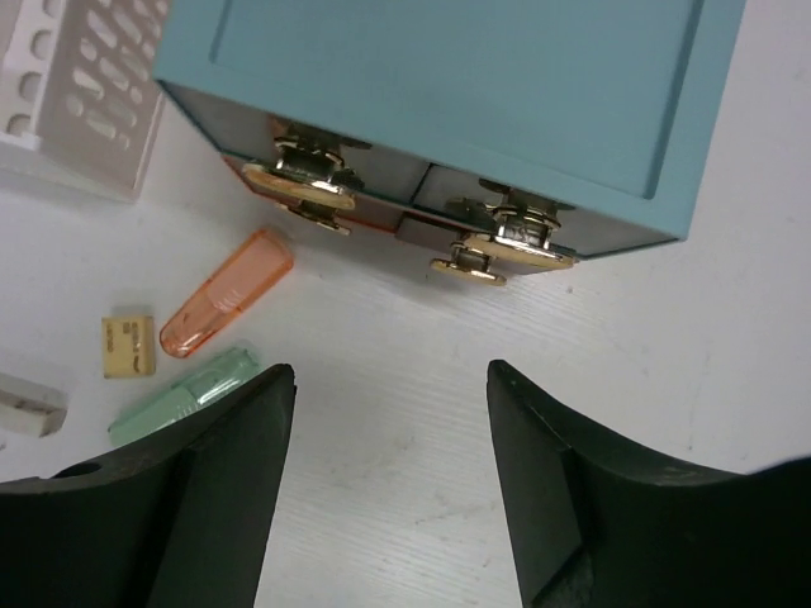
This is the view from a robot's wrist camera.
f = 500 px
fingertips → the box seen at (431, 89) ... 8.3 cm
